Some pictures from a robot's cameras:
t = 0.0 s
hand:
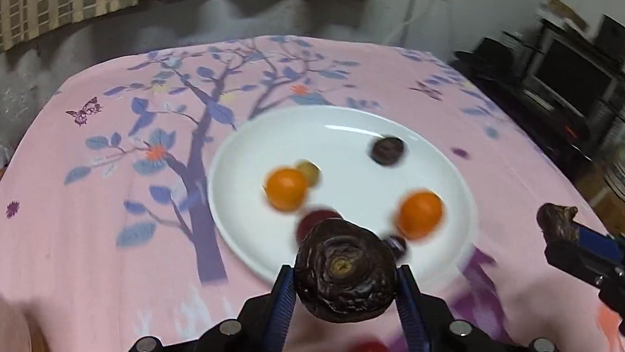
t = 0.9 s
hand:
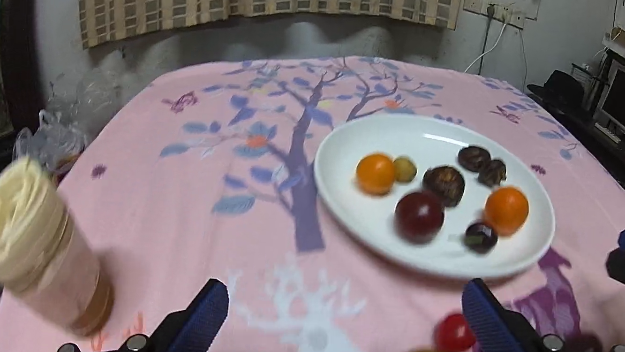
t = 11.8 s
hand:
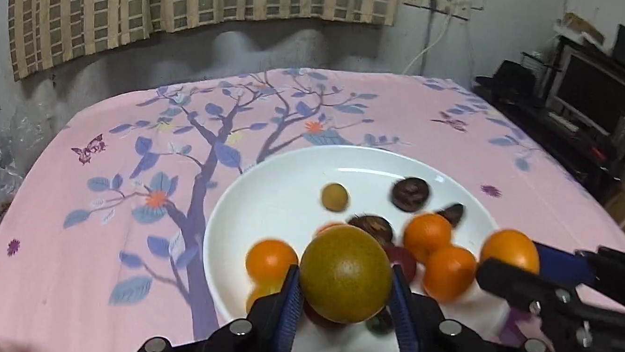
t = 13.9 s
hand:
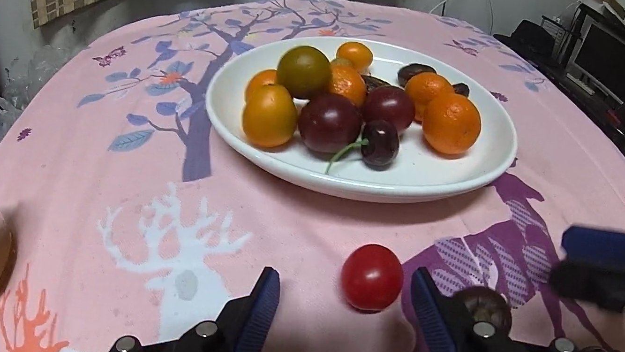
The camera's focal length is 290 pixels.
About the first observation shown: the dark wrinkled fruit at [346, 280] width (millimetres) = 42
